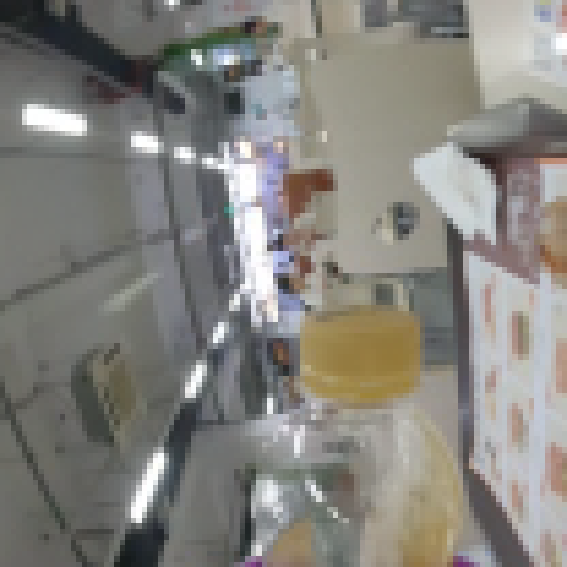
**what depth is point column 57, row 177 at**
4.7 metres

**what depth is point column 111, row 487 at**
4.4 metres

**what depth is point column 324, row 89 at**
0.7 metres

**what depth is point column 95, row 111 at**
5.7 metres

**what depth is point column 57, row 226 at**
4.7 metres

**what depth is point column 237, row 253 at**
8.1 metres

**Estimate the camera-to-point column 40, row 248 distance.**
4.4 metres

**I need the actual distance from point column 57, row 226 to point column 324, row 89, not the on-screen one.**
4.7 metres

